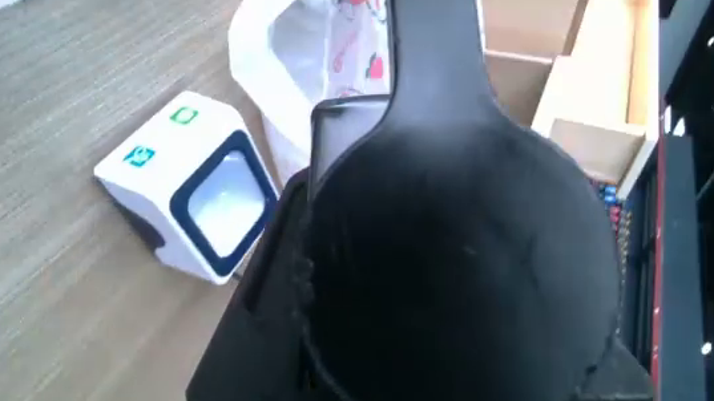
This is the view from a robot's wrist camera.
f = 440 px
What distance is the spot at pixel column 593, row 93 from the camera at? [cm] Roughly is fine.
108 centimetres.
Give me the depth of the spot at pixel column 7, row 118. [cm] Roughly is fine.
23 centimetres.
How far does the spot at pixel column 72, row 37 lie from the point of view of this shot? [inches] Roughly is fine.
10 inches.
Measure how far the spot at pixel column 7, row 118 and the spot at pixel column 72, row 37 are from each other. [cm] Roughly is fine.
6 centimetres.
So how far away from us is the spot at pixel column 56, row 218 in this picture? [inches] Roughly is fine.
10 inches.
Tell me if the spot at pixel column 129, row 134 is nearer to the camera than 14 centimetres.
No.
